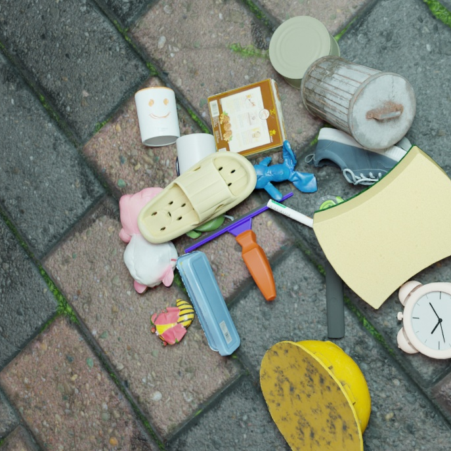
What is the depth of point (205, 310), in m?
1.15
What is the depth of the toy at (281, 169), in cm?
118.4
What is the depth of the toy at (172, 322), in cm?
124.0
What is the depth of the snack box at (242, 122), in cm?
122.5
